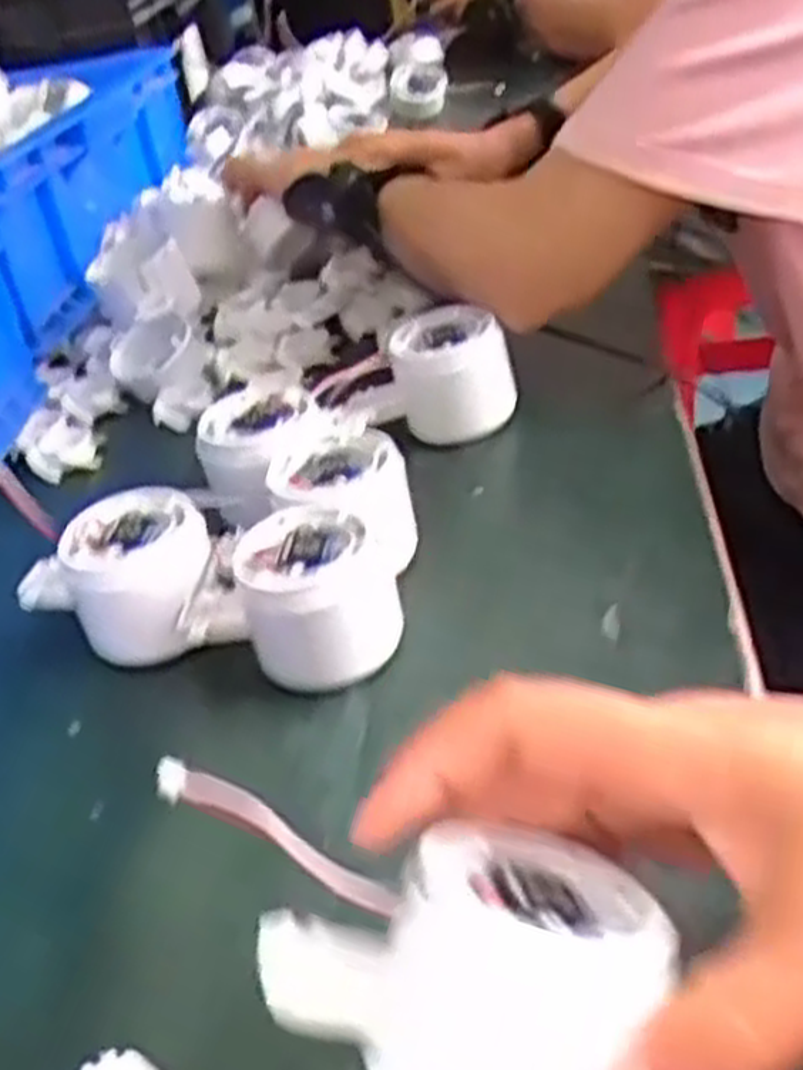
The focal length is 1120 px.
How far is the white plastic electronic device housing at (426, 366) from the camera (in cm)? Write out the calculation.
Opposite edges: (350, 402), (517, 400)
Actual size: about 8.6 cm
Size in pixels = sqrt((517 - 350)^2 + (402 - 400)^2) = 167 px
Distance from the camera = focal length * actual size / size in pixels = 1120 * 8.6 / 167 = 57.7 cm
